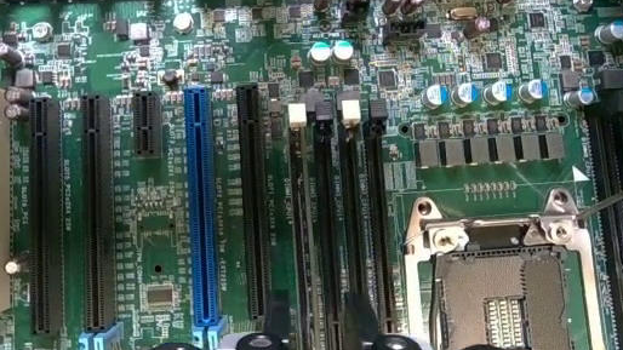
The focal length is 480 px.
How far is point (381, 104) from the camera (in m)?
0.179
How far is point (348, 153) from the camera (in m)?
0.191
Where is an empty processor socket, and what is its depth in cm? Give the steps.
Position in the image: (499, 302)
Opposite edges: (440, 320), (563, 312)
Size in the image = √((563 − 440)² + (320 − 312)²) = 123 px
Physical size ≈ 5.0 cm
Depth = focal length × physical size / size in the image = 480 × 5.0 / 123 = 19.5 cm
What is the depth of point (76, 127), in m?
0.194
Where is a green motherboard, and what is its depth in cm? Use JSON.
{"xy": [135, 229], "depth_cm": 19.0}
